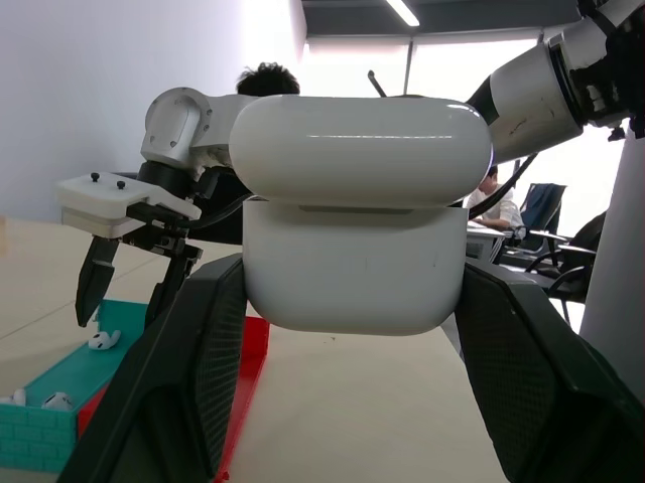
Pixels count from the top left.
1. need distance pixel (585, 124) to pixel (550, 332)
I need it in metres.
0.282
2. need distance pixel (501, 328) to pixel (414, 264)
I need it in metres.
0.021
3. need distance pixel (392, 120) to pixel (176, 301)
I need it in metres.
0.052
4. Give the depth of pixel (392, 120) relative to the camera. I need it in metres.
0.074
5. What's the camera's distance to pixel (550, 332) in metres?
0.063
